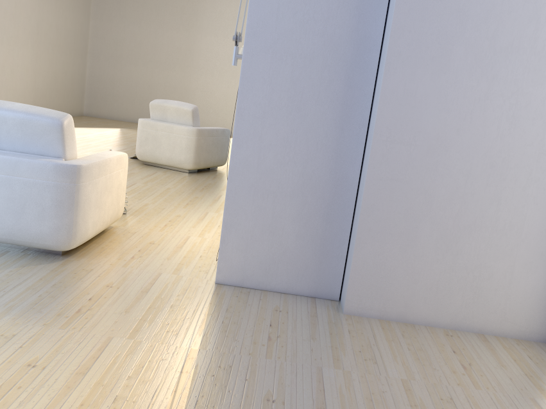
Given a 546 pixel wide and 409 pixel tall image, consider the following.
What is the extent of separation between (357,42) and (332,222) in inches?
38.4

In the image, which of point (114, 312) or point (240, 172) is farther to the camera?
point (240, 172)

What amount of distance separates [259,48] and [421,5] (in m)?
0.84

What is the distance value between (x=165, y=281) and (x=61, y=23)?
33.1ft

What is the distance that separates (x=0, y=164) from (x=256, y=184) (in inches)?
56.7

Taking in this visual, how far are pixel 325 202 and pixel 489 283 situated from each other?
37.7 inches

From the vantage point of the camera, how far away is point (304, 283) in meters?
3.24

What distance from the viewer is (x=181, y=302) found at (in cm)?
291

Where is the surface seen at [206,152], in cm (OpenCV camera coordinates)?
(-83, -66, 718)

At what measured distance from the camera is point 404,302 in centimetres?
304

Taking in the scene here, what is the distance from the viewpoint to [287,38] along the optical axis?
2.99 m

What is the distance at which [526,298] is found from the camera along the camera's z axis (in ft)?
9.86

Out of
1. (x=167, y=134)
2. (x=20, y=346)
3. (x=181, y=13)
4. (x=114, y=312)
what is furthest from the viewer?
(x=181, y=13)

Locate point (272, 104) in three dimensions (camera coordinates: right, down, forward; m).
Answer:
(0.00, -0.54, 3.06)

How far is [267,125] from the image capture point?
10.1ft

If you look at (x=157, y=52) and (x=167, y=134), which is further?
(x=157, y=52)

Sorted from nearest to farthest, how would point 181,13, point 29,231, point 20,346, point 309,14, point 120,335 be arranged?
1. point 20,346
2. point 120,335
3. point 309,14
4. point 29,231
5. point 181,13

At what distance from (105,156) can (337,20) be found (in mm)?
1694

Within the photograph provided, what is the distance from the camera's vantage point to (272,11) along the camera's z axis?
117 inches

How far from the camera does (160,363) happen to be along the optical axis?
226 cm

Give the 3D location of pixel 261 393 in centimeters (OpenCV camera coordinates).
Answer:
(-4, 71, 214)

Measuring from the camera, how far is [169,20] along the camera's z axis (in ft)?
42.8

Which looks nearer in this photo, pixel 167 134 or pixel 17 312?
pixel 17 312
